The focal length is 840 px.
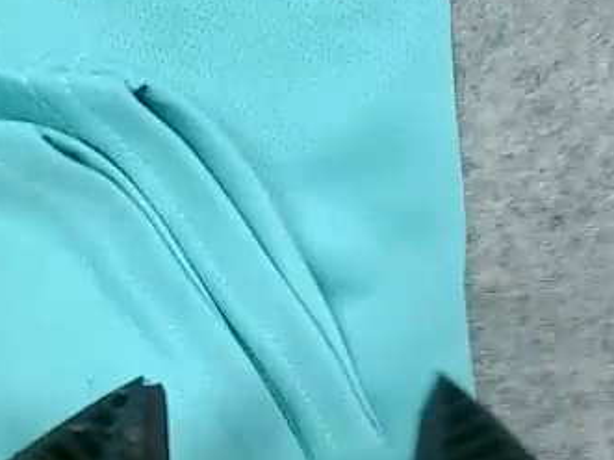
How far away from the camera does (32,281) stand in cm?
16.9

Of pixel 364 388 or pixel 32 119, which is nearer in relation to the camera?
pixel 32 119

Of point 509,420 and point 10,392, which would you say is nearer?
point 10,392

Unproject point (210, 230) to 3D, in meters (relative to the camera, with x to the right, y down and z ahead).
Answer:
(-0.020, 0.000, 0.177)

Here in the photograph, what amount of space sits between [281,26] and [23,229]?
2.59 inches

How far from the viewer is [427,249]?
19.5cm

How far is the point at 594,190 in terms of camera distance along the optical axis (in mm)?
200

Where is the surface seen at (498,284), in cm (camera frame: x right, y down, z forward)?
(4.4, 1.3, 20.3)

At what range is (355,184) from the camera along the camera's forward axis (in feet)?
0.61

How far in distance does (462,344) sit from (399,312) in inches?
0.76

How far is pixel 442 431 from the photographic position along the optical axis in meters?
0.12

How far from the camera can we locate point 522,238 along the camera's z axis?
0.20 m

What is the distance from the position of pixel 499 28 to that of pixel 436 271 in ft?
0.18

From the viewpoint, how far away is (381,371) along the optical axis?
0.656 ft

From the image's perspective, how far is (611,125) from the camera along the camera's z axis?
196 mm

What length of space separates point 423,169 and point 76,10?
8.0 centimetres

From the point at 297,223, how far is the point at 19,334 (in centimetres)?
6.4

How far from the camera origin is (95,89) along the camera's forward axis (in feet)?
0.53

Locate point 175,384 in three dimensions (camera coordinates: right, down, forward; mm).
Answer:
(-28, 33, 178)

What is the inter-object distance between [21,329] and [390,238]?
83 mm
